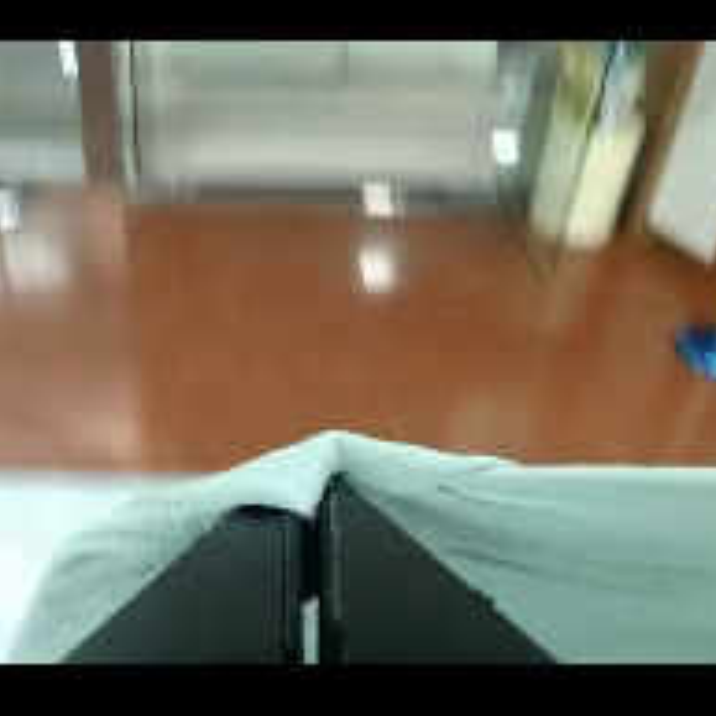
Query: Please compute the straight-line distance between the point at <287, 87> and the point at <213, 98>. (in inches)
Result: about 3.5 inches
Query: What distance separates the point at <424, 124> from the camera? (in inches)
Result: about 42.9 inches
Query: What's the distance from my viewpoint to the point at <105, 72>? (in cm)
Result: about 100.1 centimetres
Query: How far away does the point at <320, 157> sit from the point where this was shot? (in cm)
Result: about 109.7 centimetres
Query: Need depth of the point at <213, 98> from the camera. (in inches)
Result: about 41.0 inches
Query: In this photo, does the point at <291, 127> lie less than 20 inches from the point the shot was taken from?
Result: no
